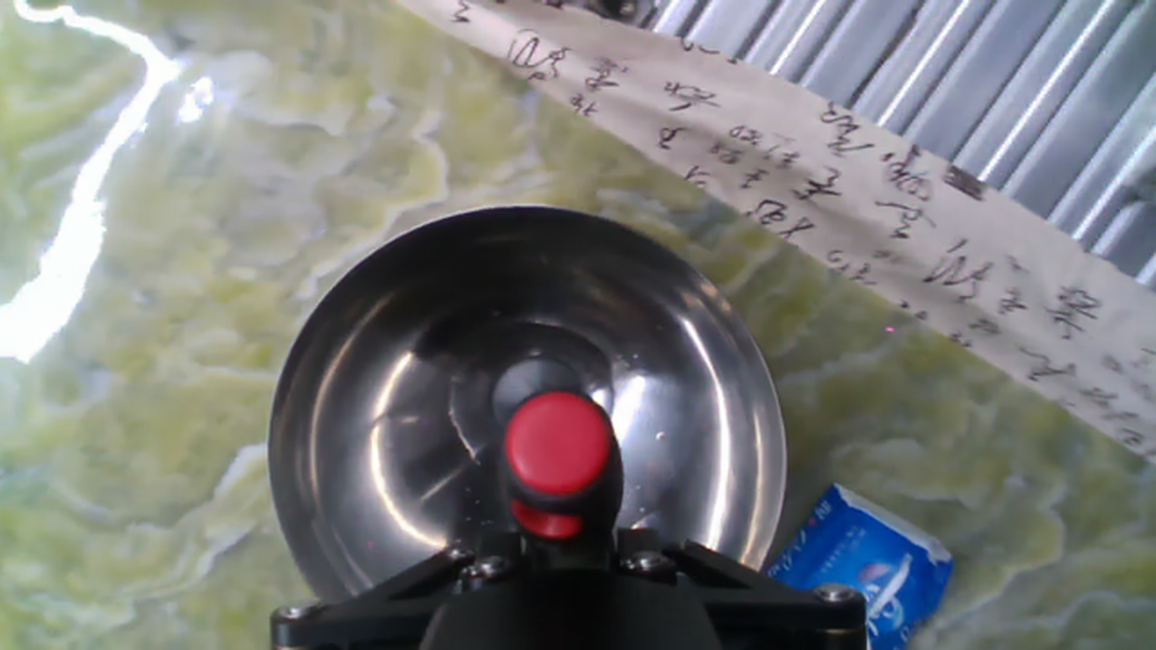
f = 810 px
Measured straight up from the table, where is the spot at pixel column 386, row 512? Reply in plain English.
Its height is 0.112 meters.

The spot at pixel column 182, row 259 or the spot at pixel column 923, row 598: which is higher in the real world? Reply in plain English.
It's the spot at pixel column 923, row 598.

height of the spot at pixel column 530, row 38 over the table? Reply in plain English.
Its height is 0.025 meters.

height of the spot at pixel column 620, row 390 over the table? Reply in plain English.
It's 0.018 meters up.

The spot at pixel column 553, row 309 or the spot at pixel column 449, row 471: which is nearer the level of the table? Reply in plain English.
It's the spot at pixel column 553, row 309.

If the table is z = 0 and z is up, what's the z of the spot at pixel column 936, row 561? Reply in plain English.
It's 0.031 meters up.

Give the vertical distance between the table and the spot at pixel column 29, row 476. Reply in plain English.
Its height is 0.000 meters.

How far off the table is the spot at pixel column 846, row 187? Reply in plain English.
Its height is 0.028 meters.

